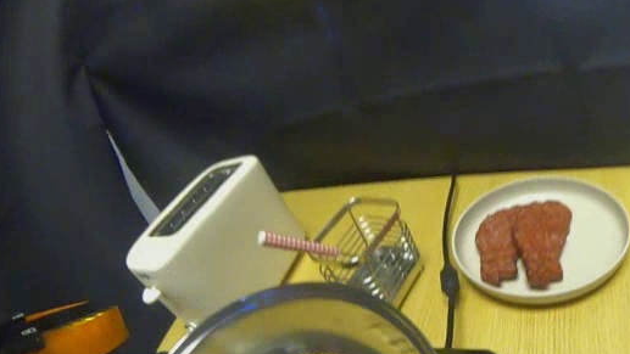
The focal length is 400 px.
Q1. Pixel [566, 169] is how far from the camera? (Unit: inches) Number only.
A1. 19.2

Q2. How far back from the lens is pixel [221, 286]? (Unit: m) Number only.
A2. 0.428

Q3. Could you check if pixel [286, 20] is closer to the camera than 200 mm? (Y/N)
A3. N

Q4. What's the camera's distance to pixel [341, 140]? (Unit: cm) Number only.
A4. 65.1

